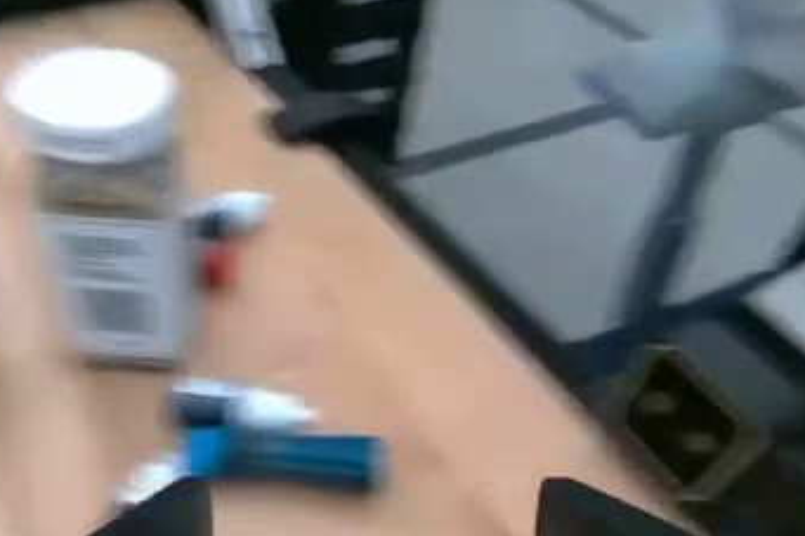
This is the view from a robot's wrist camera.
After giving the photo a quarter turn to the left, is the gripper below or above the white-lidded jar?
a: below b: above

b: above

Relative to the white-lidded jar, is the camera's pointing error a leftward one?
a: yes b: no

b: no

